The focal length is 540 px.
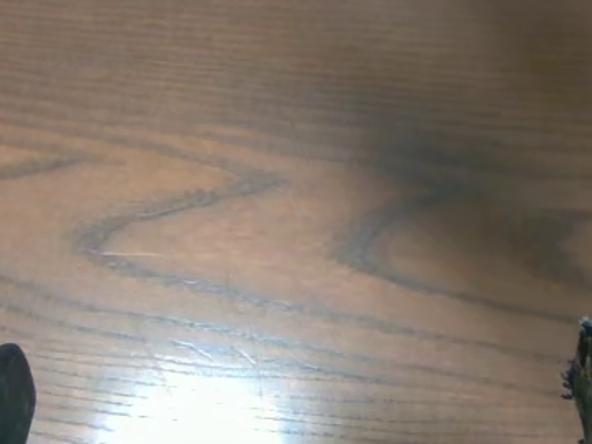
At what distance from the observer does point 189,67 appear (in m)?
0.293

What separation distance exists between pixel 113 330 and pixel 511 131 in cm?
23.1

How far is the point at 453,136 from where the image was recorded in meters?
0.281

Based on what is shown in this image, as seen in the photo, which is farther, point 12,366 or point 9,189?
point 9,189

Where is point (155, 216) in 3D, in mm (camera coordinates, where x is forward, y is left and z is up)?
(285, 75, 3)

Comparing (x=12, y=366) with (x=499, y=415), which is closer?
(x=12, y=366)

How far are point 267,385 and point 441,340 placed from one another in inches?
3.52

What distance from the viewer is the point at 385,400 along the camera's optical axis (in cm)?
26.9

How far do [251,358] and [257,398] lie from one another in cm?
2.0

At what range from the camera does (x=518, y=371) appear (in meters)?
0.268

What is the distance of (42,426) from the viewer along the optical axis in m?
0.276

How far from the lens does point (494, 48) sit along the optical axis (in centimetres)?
28.5

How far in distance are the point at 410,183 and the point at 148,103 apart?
5.83 inches

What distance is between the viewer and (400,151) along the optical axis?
28.2 cm

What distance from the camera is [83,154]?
0.291m

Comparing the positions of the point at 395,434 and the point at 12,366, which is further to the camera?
the point at 395,434

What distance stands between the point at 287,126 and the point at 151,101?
0.077 meters

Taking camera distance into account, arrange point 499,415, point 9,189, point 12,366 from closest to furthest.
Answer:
point 12,366 < point 499,415 < point 9,189

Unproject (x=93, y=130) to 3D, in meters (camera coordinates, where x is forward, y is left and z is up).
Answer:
(0.292, 0.112, 0.051)

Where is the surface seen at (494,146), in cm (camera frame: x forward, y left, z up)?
(28.0, -10.3, 3.9)

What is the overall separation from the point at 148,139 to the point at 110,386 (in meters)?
0.131

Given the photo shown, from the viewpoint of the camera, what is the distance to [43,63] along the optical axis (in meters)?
0.298

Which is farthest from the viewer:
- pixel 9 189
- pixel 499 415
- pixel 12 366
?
pixel 9 189
